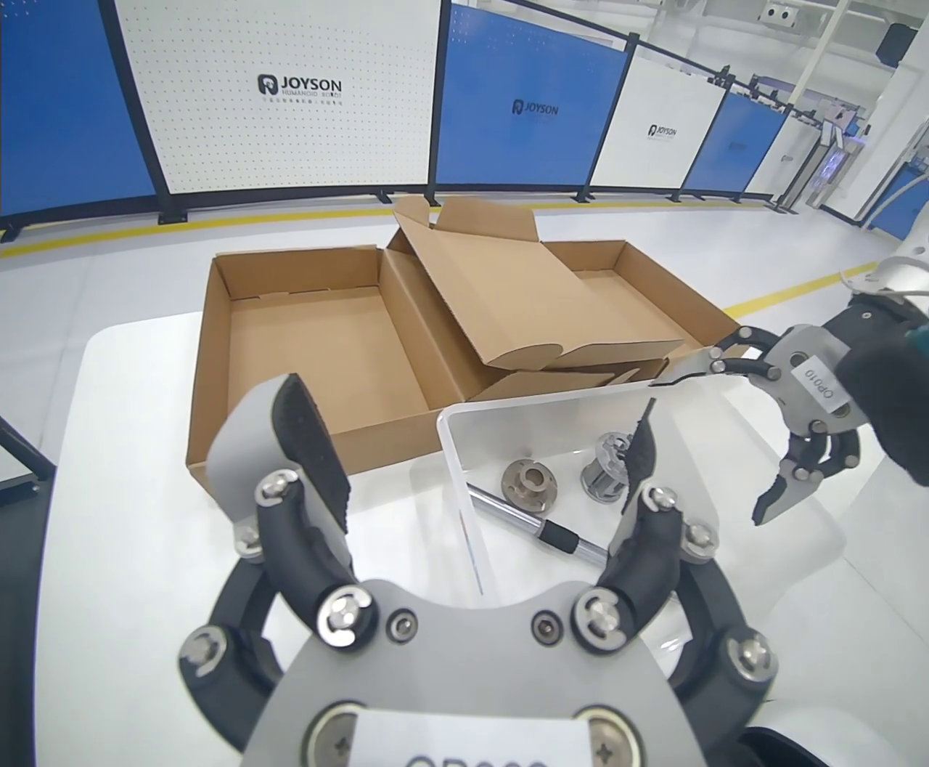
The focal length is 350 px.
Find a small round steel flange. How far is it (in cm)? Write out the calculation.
Pixel: (527, 483)
Edges: (504, 473), (555, 498)
Size in pixels = sqrt((555 - 504)**2 + (498 - 473)**2) = 57 px
Actual size ~ 5.6 cm
Depth = focal length * actual size / size in pixels = 350 * 5.6 / 57 = 34.4 cm
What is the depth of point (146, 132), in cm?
135.0
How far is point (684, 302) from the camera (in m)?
0.589
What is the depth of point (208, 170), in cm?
156.8
